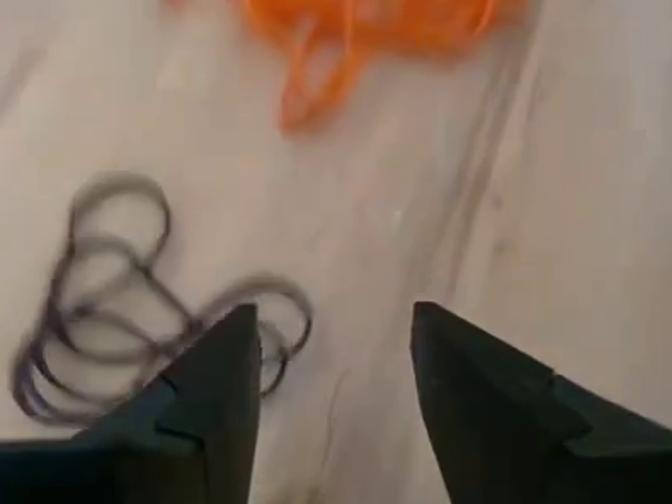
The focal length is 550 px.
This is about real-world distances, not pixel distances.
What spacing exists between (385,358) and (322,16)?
12.2 cm

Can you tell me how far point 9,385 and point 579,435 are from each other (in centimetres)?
15.1

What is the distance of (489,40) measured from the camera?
0.21m

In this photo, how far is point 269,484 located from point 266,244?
2.73 inches

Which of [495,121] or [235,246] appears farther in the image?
[495,121]

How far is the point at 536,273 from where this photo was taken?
0.575 feet

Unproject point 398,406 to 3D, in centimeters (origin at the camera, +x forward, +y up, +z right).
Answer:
(15.9, -4.3, 1.7)

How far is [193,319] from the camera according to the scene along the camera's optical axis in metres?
0.16

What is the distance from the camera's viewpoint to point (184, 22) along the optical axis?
0.20 meters

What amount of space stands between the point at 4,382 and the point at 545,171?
0.18 metres

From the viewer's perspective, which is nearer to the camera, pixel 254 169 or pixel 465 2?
pixel 254 169

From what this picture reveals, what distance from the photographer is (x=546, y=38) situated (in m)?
0.21

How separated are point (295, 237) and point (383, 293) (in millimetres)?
33

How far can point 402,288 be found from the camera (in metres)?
0.17

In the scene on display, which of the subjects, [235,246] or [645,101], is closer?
[235,246]

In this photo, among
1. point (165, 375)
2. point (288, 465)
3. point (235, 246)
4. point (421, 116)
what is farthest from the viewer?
point (421, 116)

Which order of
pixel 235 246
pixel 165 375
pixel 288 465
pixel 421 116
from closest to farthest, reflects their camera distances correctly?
pixel 165 375 → pixel 288 465 → pixel 235 246 → pixel 421 116

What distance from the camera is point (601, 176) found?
0.19 metres

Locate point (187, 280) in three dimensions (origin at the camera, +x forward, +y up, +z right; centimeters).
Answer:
(16.8, -0.9, -4.6)

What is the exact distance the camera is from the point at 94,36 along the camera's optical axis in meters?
0.20

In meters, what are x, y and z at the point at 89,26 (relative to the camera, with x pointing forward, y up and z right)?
(0.201, 0.085, -0.093)

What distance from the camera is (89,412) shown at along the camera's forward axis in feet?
0.50
